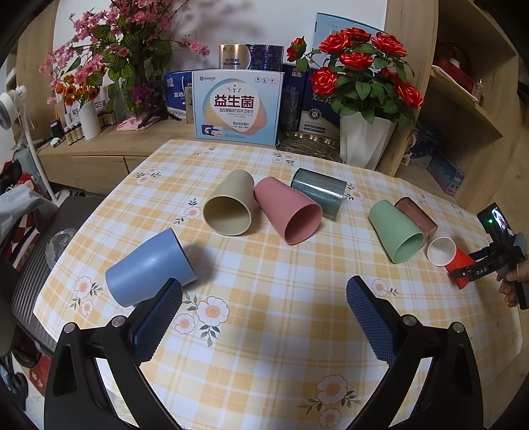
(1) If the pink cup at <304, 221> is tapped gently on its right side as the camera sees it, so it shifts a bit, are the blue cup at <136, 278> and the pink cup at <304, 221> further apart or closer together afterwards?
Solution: closer together
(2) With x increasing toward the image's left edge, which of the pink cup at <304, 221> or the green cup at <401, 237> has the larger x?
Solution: the pink cup
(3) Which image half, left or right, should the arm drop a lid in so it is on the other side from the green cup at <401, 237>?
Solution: left
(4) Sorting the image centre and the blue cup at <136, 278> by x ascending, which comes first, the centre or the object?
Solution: the object
